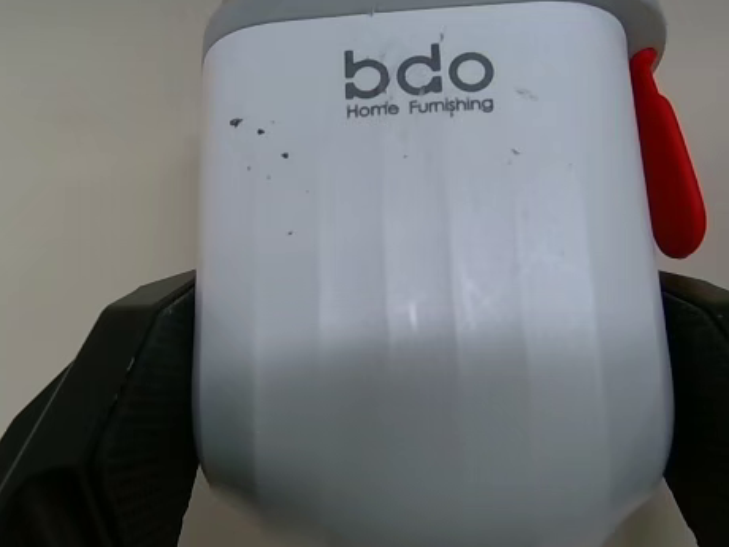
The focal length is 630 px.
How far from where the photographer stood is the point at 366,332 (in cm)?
7.2

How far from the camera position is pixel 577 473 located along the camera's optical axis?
6.9cm

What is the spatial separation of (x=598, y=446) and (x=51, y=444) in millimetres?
56

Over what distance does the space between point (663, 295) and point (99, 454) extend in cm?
7.0

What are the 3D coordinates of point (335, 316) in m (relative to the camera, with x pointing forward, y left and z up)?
(0.073, 0.003, -0.005)

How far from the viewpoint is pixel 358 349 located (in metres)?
0.072

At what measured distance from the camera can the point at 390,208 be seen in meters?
0.076

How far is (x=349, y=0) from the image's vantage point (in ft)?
0.276

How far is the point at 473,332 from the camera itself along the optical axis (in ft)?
0.233

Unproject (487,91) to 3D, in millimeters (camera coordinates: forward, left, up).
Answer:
(79, -16, 23)

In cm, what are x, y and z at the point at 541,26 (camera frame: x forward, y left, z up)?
(8.0, -2.3, 3.2)

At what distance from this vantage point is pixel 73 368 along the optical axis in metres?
0.066

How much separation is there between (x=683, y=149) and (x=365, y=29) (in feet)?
0.158

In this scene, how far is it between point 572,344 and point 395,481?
0.025 metres

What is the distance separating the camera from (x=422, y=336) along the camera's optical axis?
71mm

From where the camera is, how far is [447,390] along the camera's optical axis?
70 mm

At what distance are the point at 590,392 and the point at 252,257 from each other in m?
0.042

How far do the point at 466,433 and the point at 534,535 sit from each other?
0.013 metres
